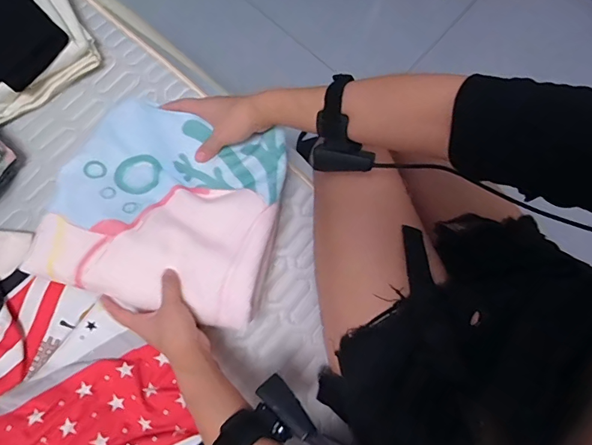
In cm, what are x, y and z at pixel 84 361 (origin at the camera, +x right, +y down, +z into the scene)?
(-28.6, 18.7, 58.0)

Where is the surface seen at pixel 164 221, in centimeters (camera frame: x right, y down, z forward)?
(-16.9, -0.1, 54.7)

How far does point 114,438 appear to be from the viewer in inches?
21.67

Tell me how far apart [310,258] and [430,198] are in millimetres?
194

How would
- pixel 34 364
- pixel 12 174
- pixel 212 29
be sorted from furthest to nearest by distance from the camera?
pixel 212 29 > pixel 12 174 > pixel 34 364

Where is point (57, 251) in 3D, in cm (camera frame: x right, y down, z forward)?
(-30.7, 3.7, 55.1)

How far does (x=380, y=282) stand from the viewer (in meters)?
0.53

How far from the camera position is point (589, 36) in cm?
130.6

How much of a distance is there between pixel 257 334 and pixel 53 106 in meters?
0.48

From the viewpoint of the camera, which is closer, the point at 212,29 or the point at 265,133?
the point at 265,133

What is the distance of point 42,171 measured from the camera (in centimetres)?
65.0

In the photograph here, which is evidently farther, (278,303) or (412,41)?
(412,41)

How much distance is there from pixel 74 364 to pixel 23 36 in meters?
0.47

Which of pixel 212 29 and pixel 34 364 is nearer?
pixel 34 364

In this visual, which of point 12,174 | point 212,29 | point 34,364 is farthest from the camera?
point 212,29

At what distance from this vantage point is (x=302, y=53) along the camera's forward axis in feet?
4.17

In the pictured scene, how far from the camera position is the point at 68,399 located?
559 mm

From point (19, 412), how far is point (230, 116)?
456 millimetres

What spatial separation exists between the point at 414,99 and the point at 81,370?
537 mm

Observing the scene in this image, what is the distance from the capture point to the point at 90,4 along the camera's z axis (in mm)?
709

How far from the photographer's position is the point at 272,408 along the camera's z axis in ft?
1.43

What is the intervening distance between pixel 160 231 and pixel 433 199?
0.37m

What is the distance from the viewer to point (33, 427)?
1.738ft
